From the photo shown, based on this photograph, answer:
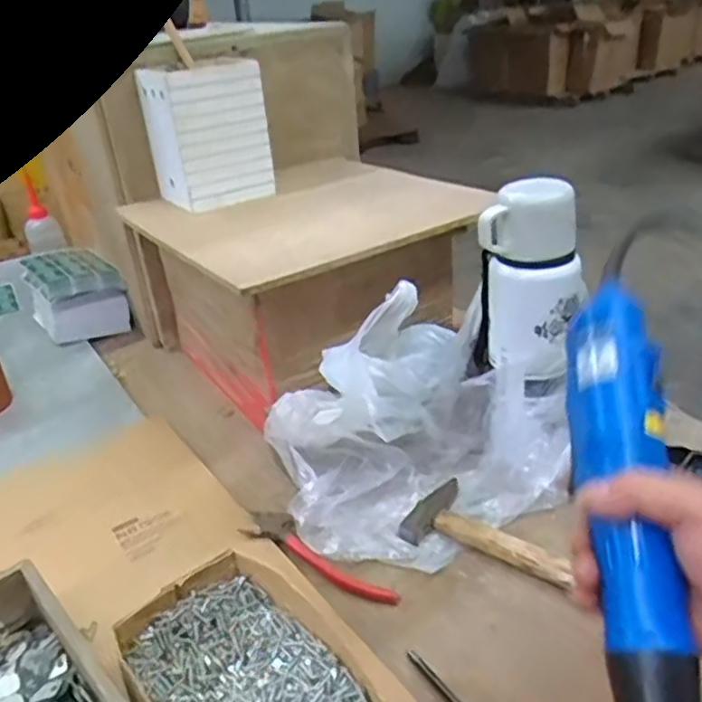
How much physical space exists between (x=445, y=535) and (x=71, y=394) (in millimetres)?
482

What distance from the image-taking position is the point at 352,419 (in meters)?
0.546

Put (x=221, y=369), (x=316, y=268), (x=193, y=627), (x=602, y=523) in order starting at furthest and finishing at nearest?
(x=221, y=369) → (x=316, y=268) → (x=193, y=627) → (x=602, y=523)

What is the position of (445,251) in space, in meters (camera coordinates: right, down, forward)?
(0.094, -0.098, 0.672)

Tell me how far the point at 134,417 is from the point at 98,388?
0.274 feet

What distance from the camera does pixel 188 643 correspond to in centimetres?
44.8

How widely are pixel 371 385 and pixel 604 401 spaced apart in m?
0.257

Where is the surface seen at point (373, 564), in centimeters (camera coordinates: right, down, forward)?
(1.7, 16.7, 53.1)

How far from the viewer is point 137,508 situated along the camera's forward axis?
605 millimetres

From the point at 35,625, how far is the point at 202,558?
12.7cm

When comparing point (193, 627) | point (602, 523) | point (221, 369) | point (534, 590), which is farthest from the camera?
point (221, 369)

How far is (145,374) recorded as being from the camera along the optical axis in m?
0.861

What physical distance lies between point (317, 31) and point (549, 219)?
474mm

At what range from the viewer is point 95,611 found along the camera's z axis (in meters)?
0.512

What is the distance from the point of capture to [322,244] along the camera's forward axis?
1.953 ft

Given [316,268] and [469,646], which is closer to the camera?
[469,646]

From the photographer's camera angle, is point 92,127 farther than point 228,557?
Yes

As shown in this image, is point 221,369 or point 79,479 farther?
point 221,369

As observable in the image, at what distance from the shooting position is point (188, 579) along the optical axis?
46.3cm

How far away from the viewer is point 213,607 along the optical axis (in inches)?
18.30

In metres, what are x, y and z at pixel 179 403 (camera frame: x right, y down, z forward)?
(-0.202, 0.062, 0.799)

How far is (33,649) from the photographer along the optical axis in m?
0.452

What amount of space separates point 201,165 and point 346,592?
0.463m
